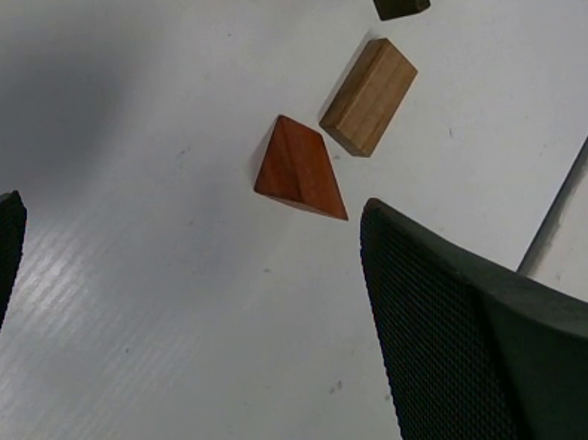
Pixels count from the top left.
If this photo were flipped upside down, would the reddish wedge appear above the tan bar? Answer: yes
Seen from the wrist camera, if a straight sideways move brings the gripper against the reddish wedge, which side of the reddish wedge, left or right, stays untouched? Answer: right
